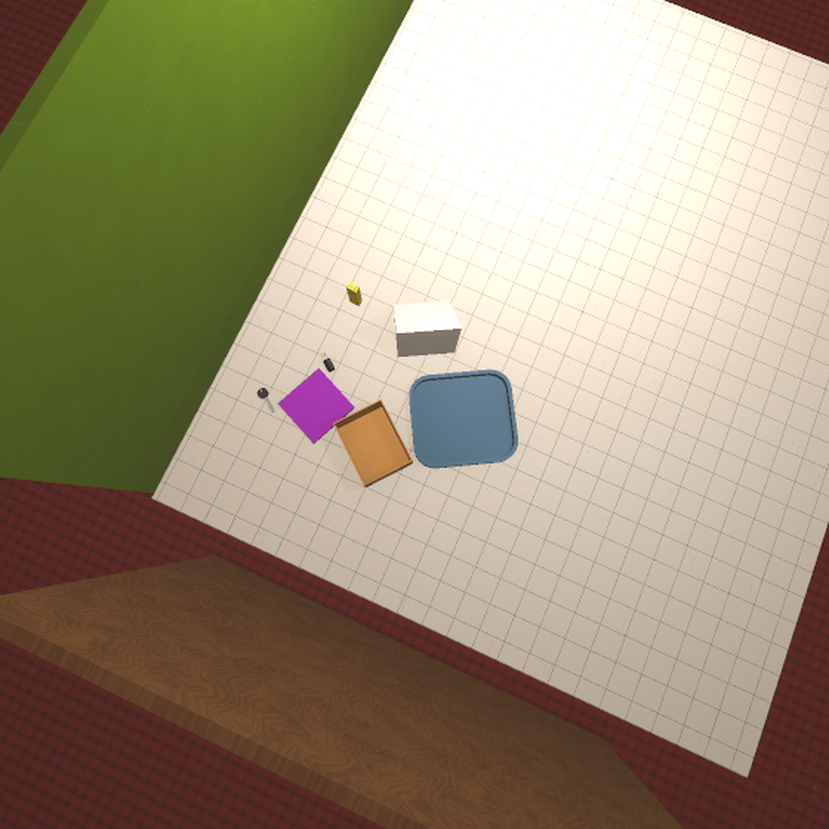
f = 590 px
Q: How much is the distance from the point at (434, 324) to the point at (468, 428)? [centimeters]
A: 20.7 centimeters
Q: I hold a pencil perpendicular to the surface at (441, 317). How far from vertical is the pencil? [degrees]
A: 54 deg
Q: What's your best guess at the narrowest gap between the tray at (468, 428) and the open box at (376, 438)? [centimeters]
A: 1.2 centimeters
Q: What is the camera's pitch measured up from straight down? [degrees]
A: 10 deg
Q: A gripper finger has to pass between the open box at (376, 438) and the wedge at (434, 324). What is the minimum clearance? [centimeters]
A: 9.6 centimeters
